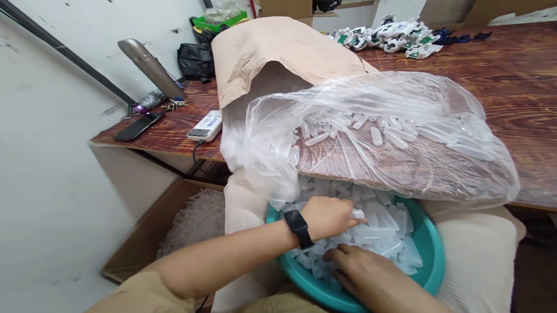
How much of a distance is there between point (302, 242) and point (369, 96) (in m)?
0.35

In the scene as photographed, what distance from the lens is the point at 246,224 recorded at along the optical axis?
13.17 inches

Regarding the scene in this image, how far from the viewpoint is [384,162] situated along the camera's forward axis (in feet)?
1.02

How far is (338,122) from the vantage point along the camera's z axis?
380 millimetres

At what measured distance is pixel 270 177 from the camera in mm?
292

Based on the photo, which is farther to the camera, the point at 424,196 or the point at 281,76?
the point at 281,76

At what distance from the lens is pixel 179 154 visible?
1.373 ft

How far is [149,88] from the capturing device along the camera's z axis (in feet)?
2.04

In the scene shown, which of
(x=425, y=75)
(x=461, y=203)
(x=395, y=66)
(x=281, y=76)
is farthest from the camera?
(x=395, y=66)

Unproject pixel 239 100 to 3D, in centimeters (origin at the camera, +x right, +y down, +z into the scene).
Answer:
(-9.9, -19.1, 39.4)

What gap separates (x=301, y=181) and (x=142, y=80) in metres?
0.80

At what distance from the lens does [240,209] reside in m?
0.34

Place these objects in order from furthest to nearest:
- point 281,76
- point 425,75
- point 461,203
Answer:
point 281,76 → point 425,75 → point 461,203

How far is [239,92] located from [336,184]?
343 mm

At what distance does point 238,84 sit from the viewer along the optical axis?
1.019ft

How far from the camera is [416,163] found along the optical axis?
11.89 inches

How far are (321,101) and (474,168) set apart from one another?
315 millimetres

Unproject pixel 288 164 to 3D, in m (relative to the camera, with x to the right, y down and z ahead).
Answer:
(0.020, 0.021, 0.307)

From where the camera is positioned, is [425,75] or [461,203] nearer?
[461,203]

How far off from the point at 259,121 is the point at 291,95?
0.300 ft

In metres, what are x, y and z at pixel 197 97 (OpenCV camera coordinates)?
(-0.329, -0.316, 0.616)

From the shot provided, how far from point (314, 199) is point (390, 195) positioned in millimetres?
175

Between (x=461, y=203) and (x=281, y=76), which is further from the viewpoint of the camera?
(x=281, y=76)
